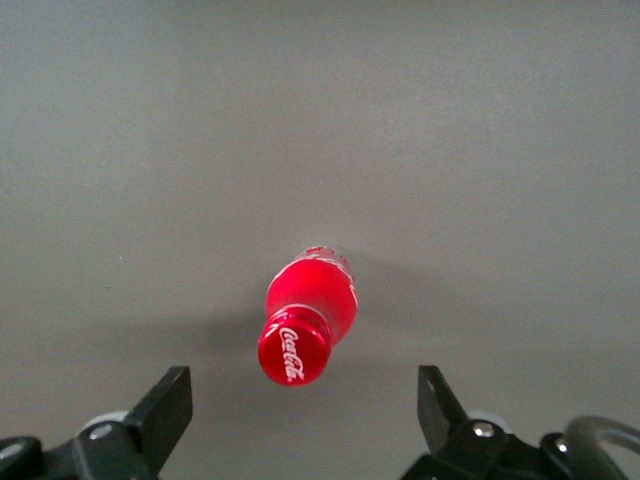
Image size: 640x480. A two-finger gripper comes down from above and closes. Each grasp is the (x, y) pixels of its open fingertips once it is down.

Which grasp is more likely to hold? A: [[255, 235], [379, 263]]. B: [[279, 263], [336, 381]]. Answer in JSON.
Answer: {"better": "B", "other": "misses"}

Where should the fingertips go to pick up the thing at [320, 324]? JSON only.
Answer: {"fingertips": [[249, 294], [366, 326]]}

